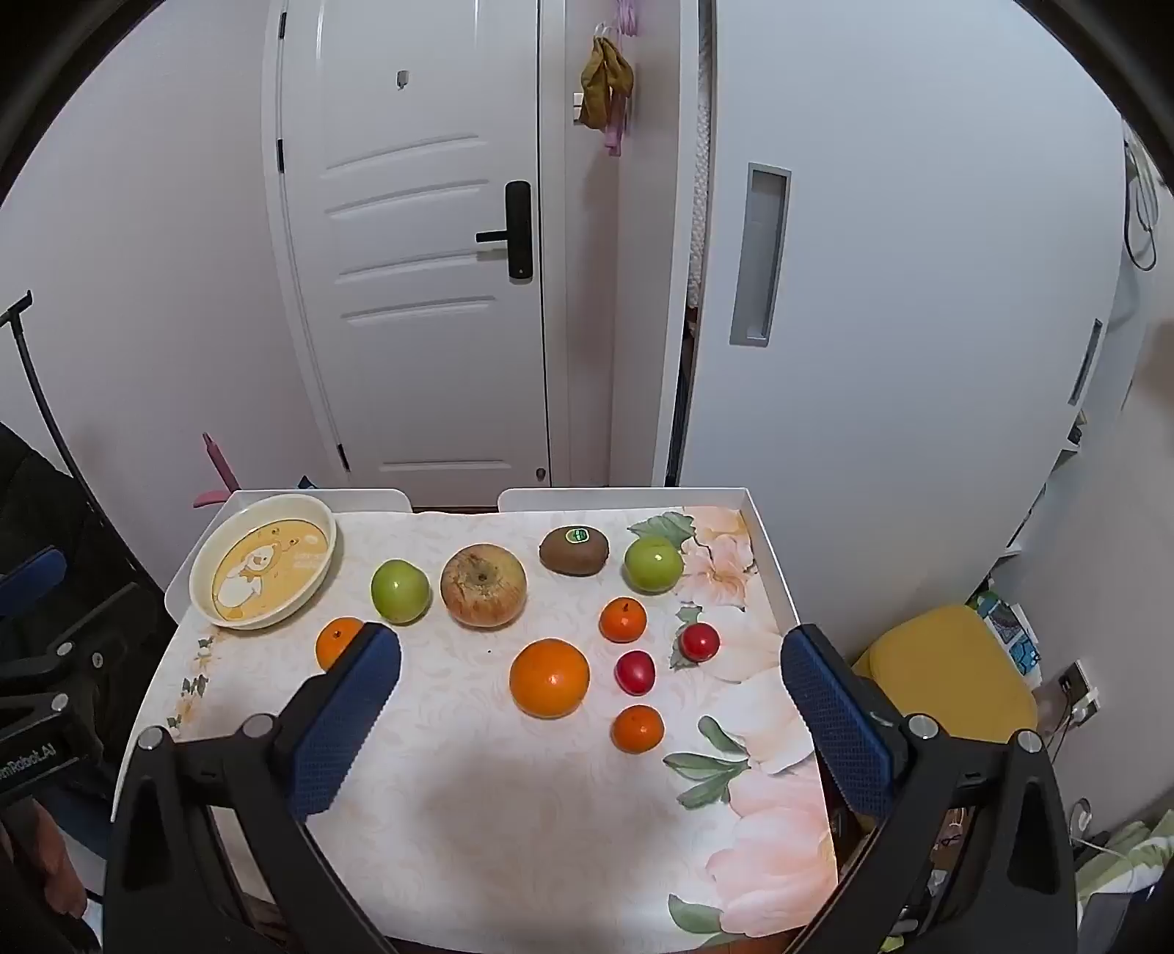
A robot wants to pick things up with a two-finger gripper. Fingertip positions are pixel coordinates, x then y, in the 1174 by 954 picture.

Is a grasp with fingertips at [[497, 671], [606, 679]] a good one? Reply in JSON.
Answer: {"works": true}

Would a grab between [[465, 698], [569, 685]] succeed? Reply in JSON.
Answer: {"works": false, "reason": "finger_hits_object"}

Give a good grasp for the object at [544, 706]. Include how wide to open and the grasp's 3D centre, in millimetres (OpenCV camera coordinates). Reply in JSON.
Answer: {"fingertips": [[497, 691], [602, 677]], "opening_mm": 79, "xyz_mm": [-28, 138, 316]}

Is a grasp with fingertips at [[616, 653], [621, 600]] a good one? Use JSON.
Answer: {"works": true}

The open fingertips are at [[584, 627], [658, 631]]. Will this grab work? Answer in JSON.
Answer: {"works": true}

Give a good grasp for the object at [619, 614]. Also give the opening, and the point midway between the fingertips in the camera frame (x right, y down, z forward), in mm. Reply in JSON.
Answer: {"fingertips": [[587, 622], [656, 629]], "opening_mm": 59, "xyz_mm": [29, 106, 373]}

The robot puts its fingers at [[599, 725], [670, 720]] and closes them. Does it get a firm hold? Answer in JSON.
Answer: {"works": true}

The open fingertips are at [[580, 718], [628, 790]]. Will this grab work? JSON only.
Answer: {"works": false, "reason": "misses"}

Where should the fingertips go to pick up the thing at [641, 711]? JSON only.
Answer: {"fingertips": [[599, 726], [674, 743]]}

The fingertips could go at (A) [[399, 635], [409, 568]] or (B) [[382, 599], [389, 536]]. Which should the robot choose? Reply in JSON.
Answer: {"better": "A", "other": "finger_hits_object"}

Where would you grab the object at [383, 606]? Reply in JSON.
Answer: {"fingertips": [[406, 638], [417, 564]]}

